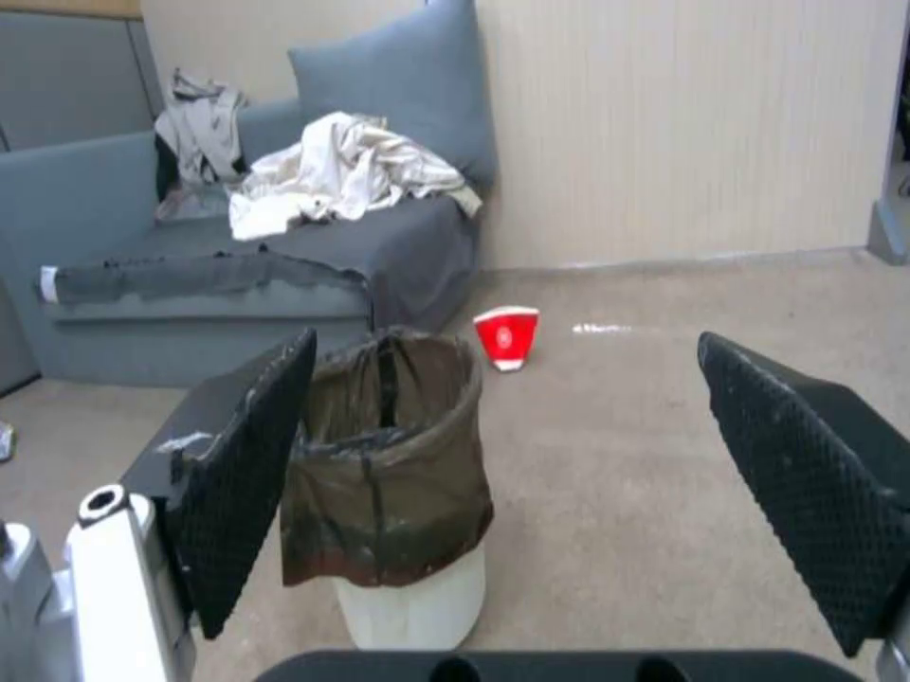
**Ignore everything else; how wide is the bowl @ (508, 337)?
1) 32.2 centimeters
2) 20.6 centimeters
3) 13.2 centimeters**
3

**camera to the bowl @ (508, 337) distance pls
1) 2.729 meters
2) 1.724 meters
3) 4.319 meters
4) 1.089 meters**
4

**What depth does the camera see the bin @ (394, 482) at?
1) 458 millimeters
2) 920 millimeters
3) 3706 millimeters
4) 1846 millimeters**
1

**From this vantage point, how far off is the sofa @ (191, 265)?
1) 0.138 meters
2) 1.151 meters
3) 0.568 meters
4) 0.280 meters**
2

